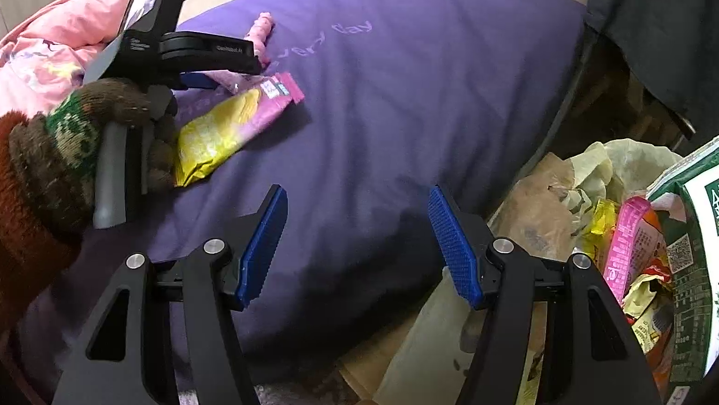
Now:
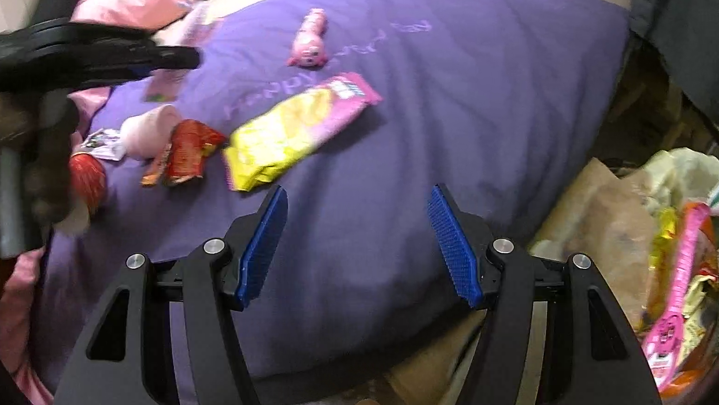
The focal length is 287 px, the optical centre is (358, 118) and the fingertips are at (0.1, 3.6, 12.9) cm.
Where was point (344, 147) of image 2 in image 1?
[271, 144]
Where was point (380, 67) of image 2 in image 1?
[315, 68]
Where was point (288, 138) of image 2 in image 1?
[221, 136]
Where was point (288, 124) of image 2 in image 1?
[221, 124]
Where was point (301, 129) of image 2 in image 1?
[232, 128]
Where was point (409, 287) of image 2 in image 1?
[325, 277]
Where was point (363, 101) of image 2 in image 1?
[287, 100]
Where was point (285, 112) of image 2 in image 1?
[219, 113]
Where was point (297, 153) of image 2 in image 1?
[227, 151]
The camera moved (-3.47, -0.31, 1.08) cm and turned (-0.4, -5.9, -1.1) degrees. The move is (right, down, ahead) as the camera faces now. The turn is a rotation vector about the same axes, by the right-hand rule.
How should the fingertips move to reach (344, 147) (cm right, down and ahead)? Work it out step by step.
In image 1: (271, 144)
Lens distortion: small
Without the rotation = (271, 144) rotated by (0.4, 5.9, 1.1) degrees = (302, 140)
Parallax in x = 302 - 344 = -42 px
Pixels from centre = 302 - 358 = -56 px
Depth = (focal length · move right - pixels from centre · move ahead) / parallax = (287 · (-3.47) - (-56) · 1.08) / (-42) = (-995.89 - (-60.48)) / (-42) = -935.41 / (-42) = 22.3 cm
Right of the camera = (x - centre x) · depth / focal length = (344 - 358) · 22.3 / 287 = -1.1 cm
Down from the camera = (y - centre y) · depth / focal length = (147 - 118) · 22.3 / 287 = 2.3 cm
From the fingertips = (right, down, depth) - fingertips = (-1.1, 2.3, 22.3) - (0.1, 3.6, 12.9) = (-1.2, -1.3, 9.4) cm
Would the fingertips close on that exact spot? no
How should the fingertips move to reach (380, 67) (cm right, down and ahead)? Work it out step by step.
In image 1: (315, 68)
Lens distortion: small
Without the rotation = (315, 68) rotated by (0.4, 5.9, 1.1) degrees = (346, 66)
Parallax in x = 346 - 380 = -34 px
Pixels from centre = 346 - 358 = -12 px
Depth = (focal length · move right - pixels from centre · move ahead) / parallax = (287 · (-3.47) - (-12) · 1.08) / (-34) = (-995.89 - (-12.96)) / (-34) = -982.93 / (-34) = 28.9 cm
Right of the camera = (x - centre x) · depth / focal length = (380 - 358) · 28.9 / 287 = 2.2 cm
Down from the camera = (y - centre y) · depth / focal length = (67 - 118) · 28.9 / 287 = -5.1 cm
From the fingertips = (right, down, depth) - fingertips = (2.2, -5.1, 28.9) - (0.1, 3.6, 12.9) = (2.1, -8.7, 16.0) cm
Would the fingertips close on that exact spot? no
